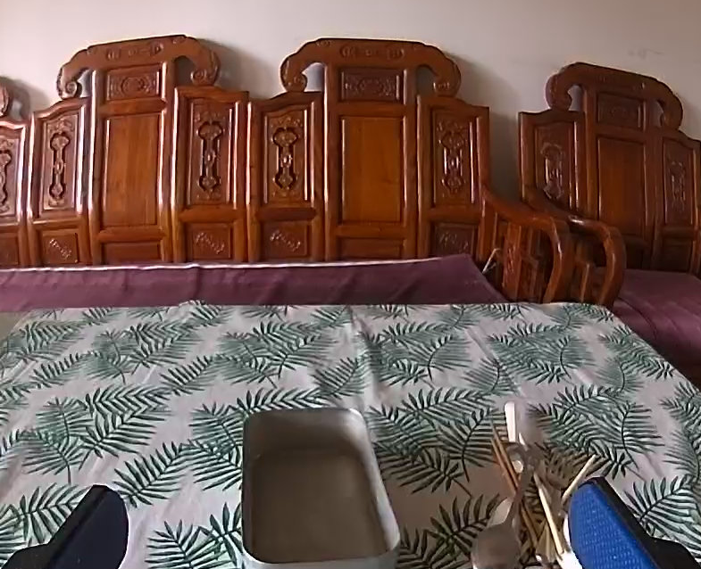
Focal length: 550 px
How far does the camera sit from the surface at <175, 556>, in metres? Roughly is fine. 0.42 m
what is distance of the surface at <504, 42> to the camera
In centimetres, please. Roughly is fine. 155 cm
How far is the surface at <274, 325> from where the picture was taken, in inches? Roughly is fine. 34 in
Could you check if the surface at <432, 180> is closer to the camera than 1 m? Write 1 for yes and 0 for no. 0
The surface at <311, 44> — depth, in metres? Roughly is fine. 1.50 m
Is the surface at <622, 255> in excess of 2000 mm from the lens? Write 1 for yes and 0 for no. 0
